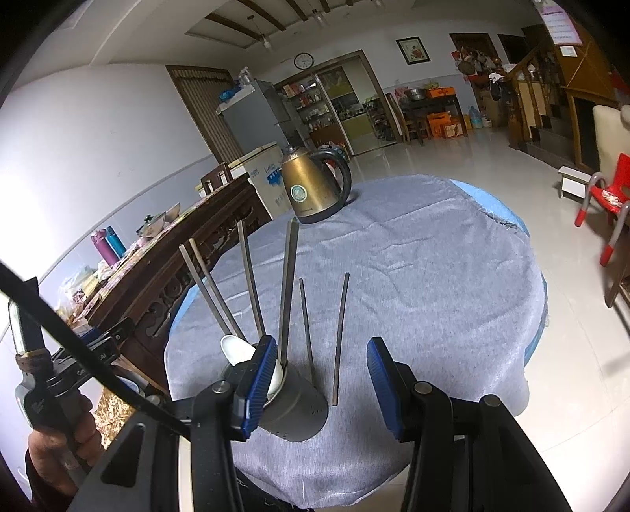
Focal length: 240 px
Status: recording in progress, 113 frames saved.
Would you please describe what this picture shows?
A gripper reaches towards a round table covered with a grey cloth, which holds a kettle, a cylindrical utensil holder and several chopsticks, in a room with a tiled floor and wooden furniture.
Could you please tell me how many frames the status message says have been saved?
113 frames
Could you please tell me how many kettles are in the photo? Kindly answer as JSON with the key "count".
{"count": 1}
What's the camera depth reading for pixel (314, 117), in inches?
about 157.2 inches
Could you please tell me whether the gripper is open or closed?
The gripper is open.
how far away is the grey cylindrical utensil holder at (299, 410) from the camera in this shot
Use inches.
about 7.9 inches
